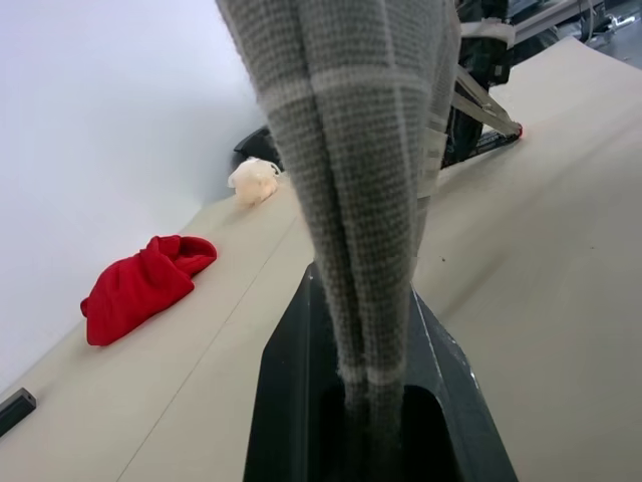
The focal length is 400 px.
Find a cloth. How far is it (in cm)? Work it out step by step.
Position in the image: (141, 285)
Edge pixels: (88, 319), (207, 242)
Size in pixels = sqrt((207 - 88)^2 + (319 - 242)^2) = 142 px
Physical size: about 17.0 cm
Depth = focal length * physical size / size in pixels = 400 * 17.0 / 142 = 47.9 cm
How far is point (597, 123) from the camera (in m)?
0.32
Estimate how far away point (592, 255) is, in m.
0.20
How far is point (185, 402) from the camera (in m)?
0.29
